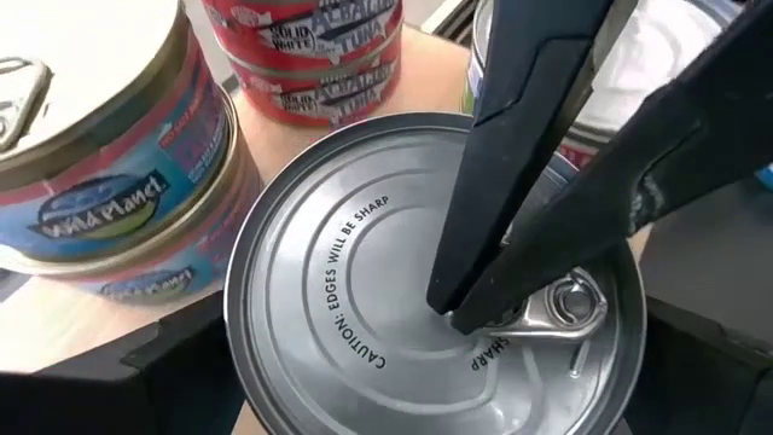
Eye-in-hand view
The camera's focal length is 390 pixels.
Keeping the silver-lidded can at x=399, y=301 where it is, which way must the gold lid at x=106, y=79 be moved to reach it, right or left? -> right
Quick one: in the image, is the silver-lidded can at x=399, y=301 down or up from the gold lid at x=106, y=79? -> down
